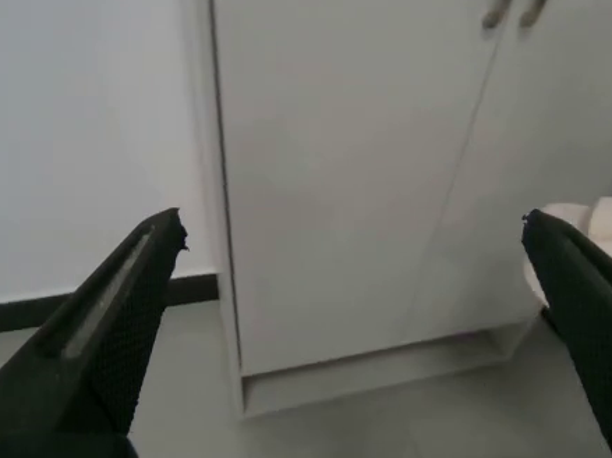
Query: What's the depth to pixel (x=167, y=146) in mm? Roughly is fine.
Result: That's 545 mm.
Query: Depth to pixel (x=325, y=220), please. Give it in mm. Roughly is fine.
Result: Close to 381 mm.
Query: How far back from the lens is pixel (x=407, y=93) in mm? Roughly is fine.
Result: Looks like 324 mm.
